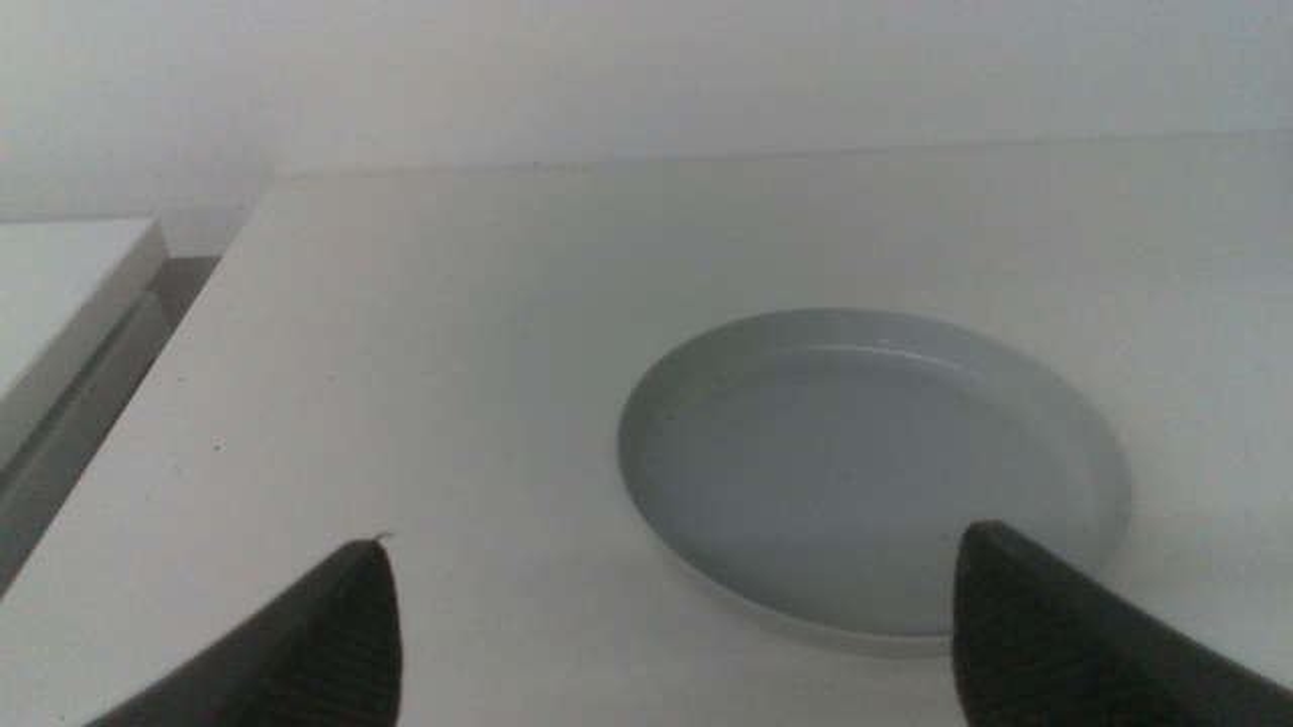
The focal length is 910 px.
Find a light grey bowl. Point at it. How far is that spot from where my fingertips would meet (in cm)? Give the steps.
Where the fingertips would meet: at (676, 602), depth ≈ 11.9 cm
Light grey bowl: at (837, 431), depth ≈ 37.1 cm
Forward = object depth - fingertip depth = 37.1 - 11.9 = 25.2 cm
Right of the fingertips ≈ 7.4 cm
Down from the fingertips ≈ -0.4 cm
Straight-line distance = sqrt(forward^2 + right^2 + down^2) = sqrt(25.2^2 + 7.4^2 + (-0.4)^2) = 26.3 cm
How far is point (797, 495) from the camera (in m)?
0.341
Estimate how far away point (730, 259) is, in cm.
50.2
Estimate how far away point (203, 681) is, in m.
0.083
